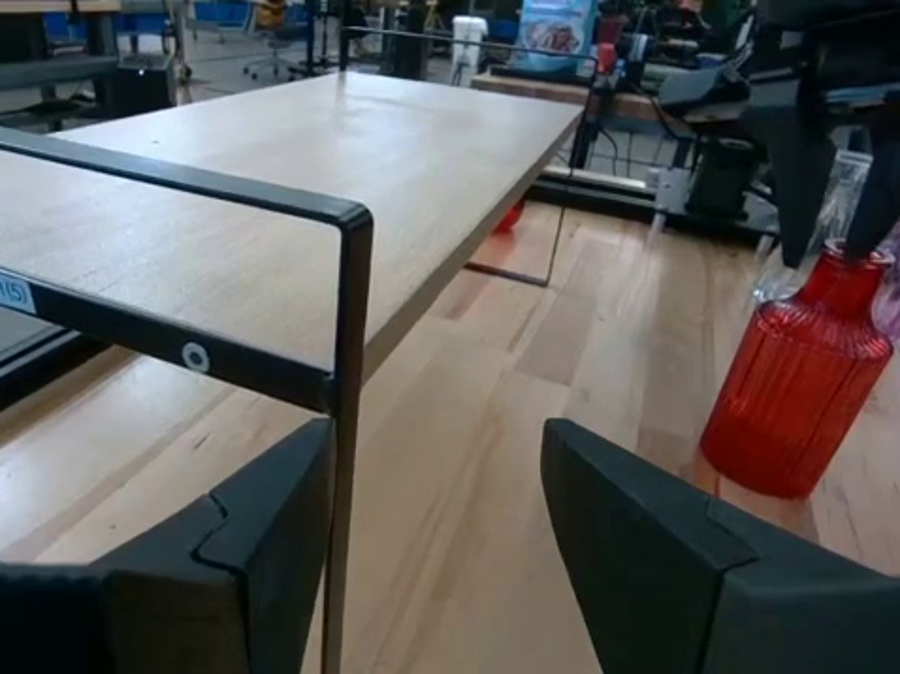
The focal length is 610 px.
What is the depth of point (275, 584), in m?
0.067
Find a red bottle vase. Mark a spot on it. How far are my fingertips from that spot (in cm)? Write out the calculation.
Where the fingertips would meet: at (448, 447), depth ≈ 11.0 cm
Red bottle vase: at (812, 356), depth ≈ 27.9 cm
Forward = object depth - fingertip depth = 27.9 - 11.0 = 16.9 cm
Right of the fingertips ≈ 18.4 cm
Down from the fingertips ≈ -1.2 cm
Straight-line distance = √(forward² + right² + down²) = √(16.9² + 18.4² + (-1.2)²) = 25.0 cm
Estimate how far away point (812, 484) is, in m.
0.310
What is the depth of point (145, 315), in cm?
13.3
